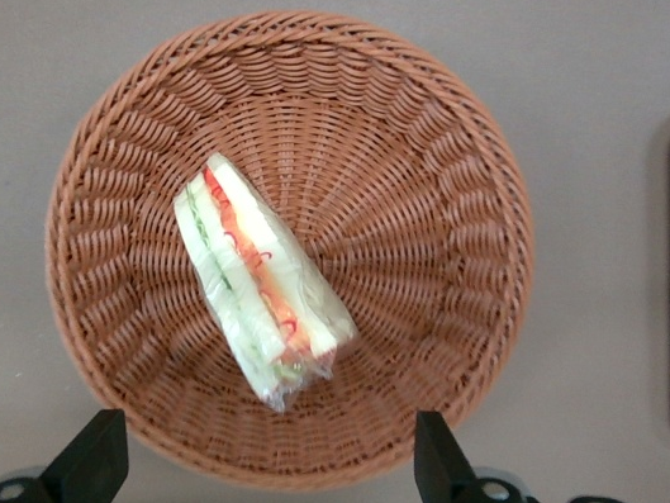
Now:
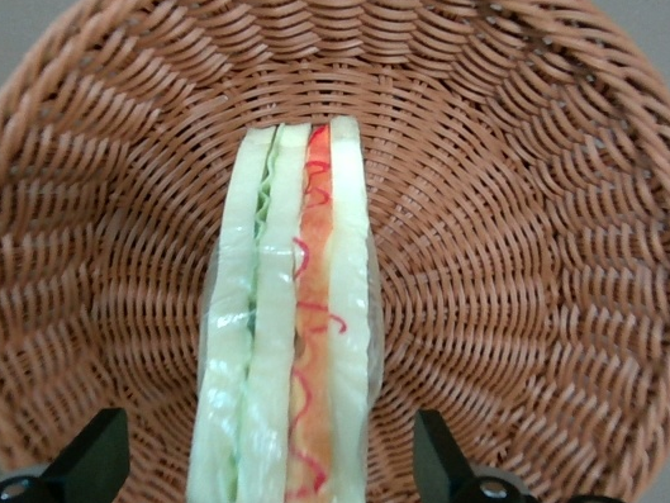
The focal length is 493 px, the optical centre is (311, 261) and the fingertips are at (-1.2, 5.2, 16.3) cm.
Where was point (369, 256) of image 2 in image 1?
[264, 214]
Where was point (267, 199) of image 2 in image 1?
[202, 225]
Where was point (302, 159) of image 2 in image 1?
[206, 192]
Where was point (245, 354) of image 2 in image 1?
[232, 300]
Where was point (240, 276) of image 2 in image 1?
[210, 269]
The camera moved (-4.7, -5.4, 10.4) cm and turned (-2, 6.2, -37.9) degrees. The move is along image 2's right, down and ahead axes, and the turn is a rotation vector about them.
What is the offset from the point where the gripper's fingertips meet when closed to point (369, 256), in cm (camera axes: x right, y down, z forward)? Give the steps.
Match in image 1: (264, 214)
Lens distortion: small
With the camera's turn undone = (264, 214) rotated by (2, -6.2, 37.9) degrees = (258, 161)
Shift in x = 258 - 369 = -111 px
Pixels from centre = 258 - 311 = -53 px
Depth = (focal length * move right - pixels from centre * move ahead) / shift = (493 * (-4.7) - (-53) * 10.4) / (-111) = (-2317.1 - (-551.2)) / (-111) = -1765.9 / (-111) = 15.9 cm
Right of the camera = (x - centre x) * depth / focal length = (369 - 311) * 15.9 / 493 = 1.9 cm
Down from the camera = (y - centre y) * depth / focal length = (256 - 261) * 15.9 / 493 = -0.2 cm
From the fingertips = (right, down, depth) - fingertips = (1.9, -0.2, 15.9) - (-1.2, 5.2, 16.3) = (3.1, -5.4, -0.4) cm
Would the fingertips close on that exact spot? no
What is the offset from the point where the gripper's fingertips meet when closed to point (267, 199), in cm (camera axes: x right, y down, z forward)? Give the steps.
Match in image 1: (202, 225)
Lens distortion: small
With the camera's turn undone = (202, 225) rotated by (2, -6.2, 37.9) degrees = (200, 129)
Shift in y = 129 - 199 = -70 px
Pixels from centre = 129 - 261 = -132 px
Depth = (focal length * move down - pixels from centre * move ahead) / shift = (493 * (-5.4) - (-132) * 10.4) / (-70) = (-2662.2 - (-1372.8)) / (-70) = -1289.4 / (-70) = 18.4 cm
Right of the camera = (x - centre x) * depth / focal length = (267 - 311) * 18.4 / 493 = -1.6 cm
Down from the camera = (y - centre y) * depth / focal length = (199 - 261) * 18.4 / 493 = -2.3 cm
From the fingertips = (right, down, depth) - fingertips = (-1.6, -2.3, 18.4) - (-1.2, 5.2, 16.3) = (-0.4, -7.5, 2.1) cm
Would the fingertips close on that exact spot? no
